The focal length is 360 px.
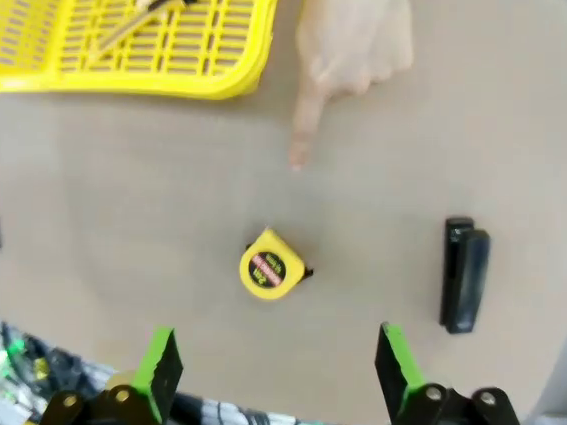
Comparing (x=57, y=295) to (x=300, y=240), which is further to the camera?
(x=57, y=295)

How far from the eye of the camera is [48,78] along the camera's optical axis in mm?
187

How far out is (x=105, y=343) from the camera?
0.413m

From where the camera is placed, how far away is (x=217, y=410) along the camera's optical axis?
0.566 metres

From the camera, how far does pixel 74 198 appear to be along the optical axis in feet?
1.293

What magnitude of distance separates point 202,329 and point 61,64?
37.3cm

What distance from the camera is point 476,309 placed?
324mm

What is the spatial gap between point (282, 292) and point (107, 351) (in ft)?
0.845

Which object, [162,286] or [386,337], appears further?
[162,286]

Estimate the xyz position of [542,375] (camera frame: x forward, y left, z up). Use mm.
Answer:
(368, -354, -218)

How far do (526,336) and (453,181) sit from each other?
22.5 cm

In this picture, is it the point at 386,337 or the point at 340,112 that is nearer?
the point at 386,337

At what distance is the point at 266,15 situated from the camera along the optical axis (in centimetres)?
16.9

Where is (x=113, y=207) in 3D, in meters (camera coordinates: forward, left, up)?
(0.390, 0.197, 0.007)

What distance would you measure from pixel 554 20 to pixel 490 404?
18.62 inches

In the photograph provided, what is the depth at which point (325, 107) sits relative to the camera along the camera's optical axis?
357 mm

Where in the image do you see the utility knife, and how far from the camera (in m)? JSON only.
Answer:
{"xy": [147, 12], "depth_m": 0.345}

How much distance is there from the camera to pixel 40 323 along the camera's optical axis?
0.422 meters
